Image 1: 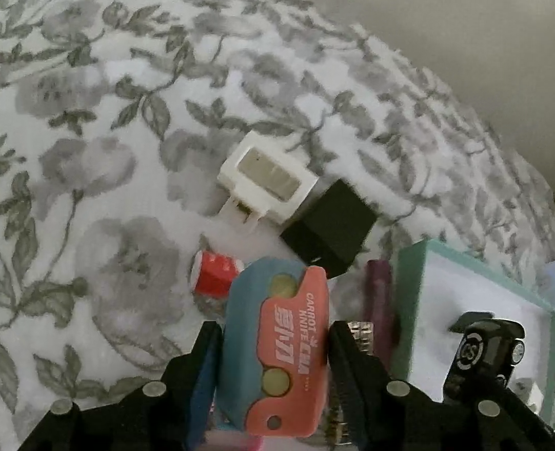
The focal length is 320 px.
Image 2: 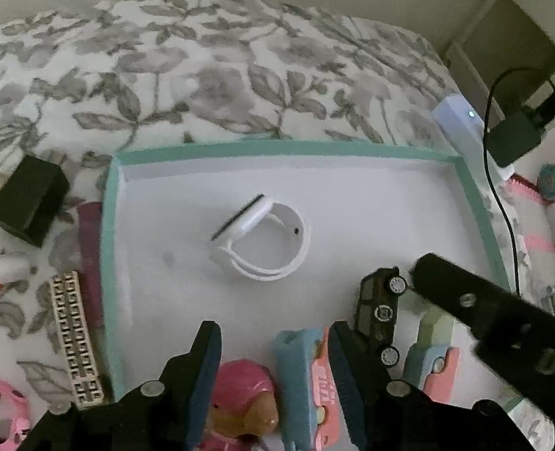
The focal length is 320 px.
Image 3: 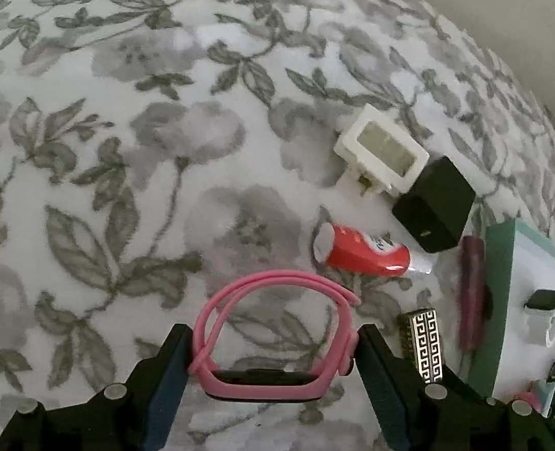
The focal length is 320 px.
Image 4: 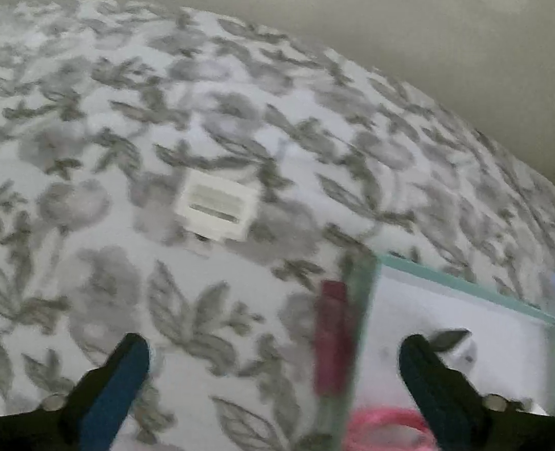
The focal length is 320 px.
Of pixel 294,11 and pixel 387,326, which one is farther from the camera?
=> It would be pixel 294,11.
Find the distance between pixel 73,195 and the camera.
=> About 212 mm from the camera.
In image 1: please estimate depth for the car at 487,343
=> It's roughly 120 mm from the lens.
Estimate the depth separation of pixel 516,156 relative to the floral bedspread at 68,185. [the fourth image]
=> Estimated 220 mm.
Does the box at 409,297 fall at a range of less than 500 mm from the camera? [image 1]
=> Yes
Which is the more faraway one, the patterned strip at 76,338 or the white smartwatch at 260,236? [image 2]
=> The white smartwatch is more distant.
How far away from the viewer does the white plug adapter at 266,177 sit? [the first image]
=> I'd estimate 185 mm.
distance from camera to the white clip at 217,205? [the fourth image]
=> Around 207 mm.
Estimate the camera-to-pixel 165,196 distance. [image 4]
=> About 229 mm from the camera.
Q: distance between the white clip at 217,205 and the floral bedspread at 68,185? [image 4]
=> ~131 mm
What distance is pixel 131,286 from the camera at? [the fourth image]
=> The depth is 194 mm.
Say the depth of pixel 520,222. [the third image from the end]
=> The depth is 301 mm.
